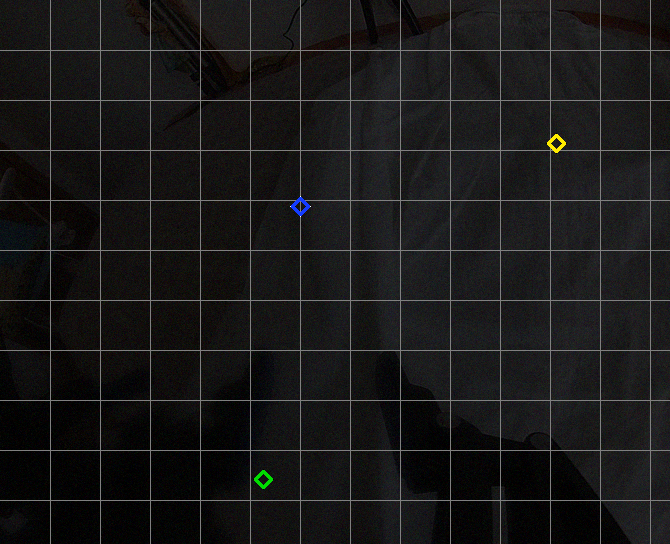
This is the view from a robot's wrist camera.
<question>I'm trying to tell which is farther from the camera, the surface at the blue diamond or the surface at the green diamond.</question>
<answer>the surface at the blue diamond</answer>
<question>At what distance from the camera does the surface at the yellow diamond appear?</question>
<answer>17.4 cm</answer>
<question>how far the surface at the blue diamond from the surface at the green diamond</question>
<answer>18.9 cm</answer>
